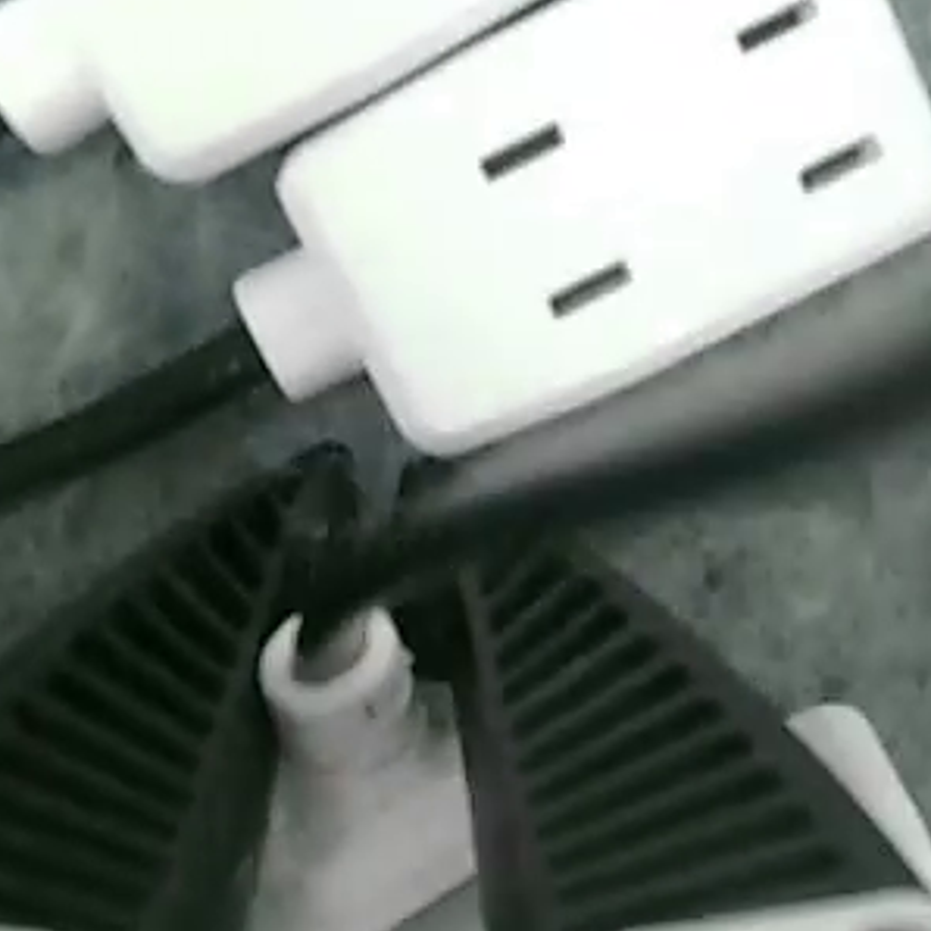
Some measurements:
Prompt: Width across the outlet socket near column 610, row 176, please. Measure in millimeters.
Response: About 29 mm across.

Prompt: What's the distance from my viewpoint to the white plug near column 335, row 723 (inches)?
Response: I'd say 4.2 in.

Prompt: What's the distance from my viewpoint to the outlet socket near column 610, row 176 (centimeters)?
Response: Roughly 10.6 cm from the viewpoint.

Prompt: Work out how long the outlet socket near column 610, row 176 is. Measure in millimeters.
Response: Approximately 46 mm.

